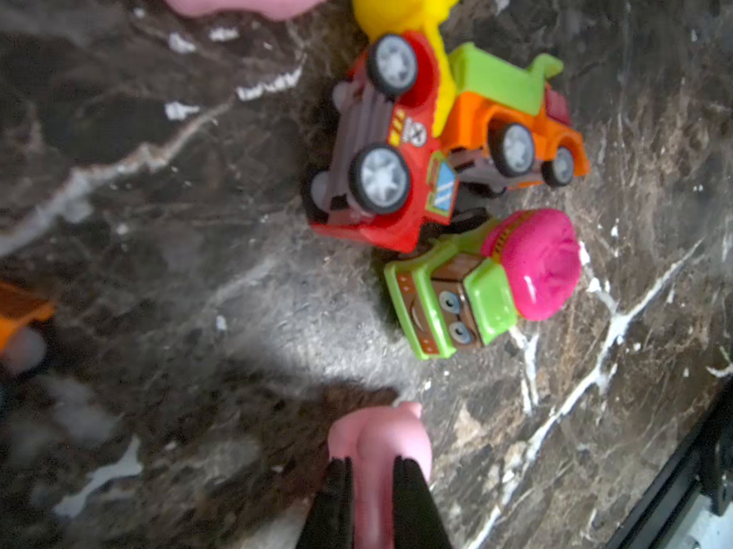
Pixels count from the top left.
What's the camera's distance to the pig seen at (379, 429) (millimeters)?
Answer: Approximately 95 millimeters.
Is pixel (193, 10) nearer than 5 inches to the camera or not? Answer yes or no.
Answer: yes
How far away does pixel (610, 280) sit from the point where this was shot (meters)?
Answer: Looks like 0.178 meters.
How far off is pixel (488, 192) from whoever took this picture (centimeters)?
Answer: Depth: 12.7 centimeters.
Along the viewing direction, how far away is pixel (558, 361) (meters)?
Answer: Roughly 0.164 meters.
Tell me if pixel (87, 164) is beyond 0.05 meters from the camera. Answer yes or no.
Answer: yes
